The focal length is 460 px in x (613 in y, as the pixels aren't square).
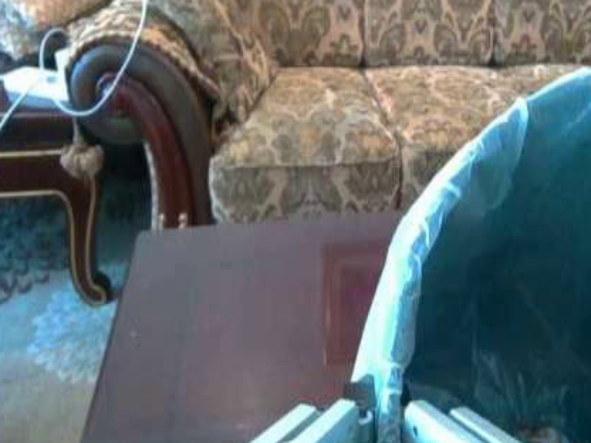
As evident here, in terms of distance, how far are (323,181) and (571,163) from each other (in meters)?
0.991

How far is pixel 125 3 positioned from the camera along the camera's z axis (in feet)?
4.408

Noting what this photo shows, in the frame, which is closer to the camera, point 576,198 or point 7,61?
point 576,198

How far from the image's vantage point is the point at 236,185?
1.257 metres

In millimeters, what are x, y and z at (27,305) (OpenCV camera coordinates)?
(-832, 200, 1543)

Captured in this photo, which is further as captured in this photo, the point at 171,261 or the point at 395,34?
the point at 395,34

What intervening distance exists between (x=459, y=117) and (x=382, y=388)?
1.255 metres

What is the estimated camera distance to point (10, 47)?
150.0 cm

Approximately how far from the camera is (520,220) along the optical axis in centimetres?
28.3

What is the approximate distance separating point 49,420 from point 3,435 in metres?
0.102

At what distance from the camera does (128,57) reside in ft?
3.820

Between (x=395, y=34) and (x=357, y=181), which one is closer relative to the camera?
(x=357, y=181)

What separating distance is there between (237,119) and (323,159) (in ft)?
0.860

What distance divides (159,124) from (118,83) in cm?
11.6

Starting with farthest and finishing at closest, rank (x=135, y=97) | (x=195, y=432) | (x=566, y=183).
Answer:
(x=135, y=97)
(x=195, y=432)
(x=566, y=183)

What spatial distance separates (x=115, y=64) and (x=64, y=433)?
27.50 inches

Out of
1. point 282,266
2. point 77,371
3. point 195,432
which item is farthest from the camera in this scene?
point 77,371

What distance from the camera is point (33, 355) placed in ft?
4.594

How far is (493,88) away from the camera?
4.939 feet

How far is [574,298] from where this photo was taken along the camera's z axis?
32.5cm

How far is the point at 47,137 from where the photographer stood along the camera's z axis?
1.319m

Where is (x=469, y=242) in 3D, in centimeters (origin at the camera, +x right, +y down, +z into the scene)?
(10.4, 0.9, 26.6)

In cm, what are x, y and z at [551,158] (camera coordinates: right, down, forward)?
(15.7, -3.0, 26.7)
